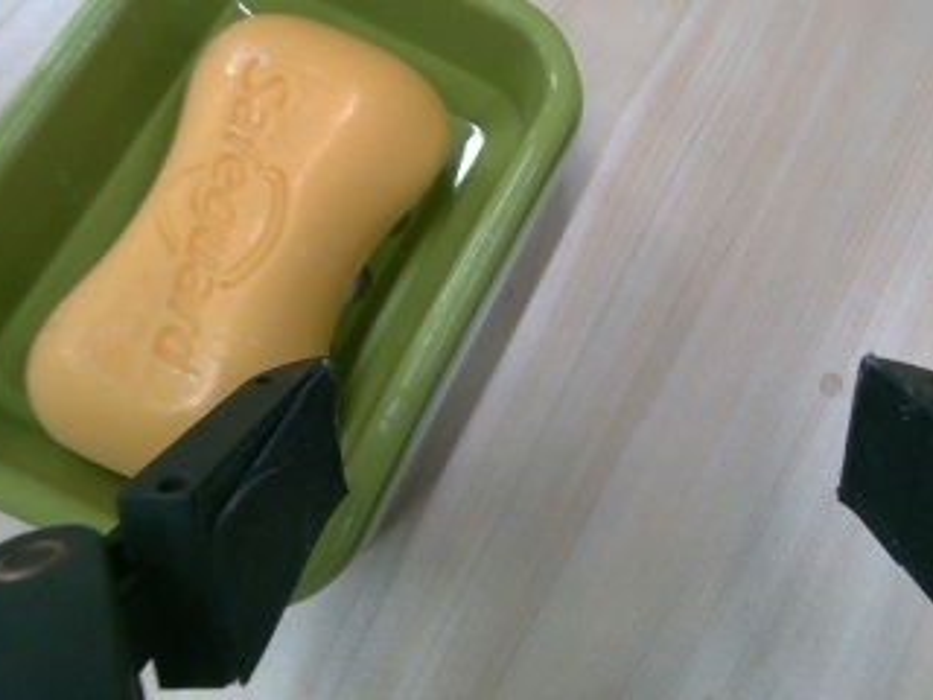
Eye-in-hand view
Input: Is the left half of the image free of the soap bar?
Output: no
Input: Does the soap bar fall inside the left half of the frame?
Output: yes
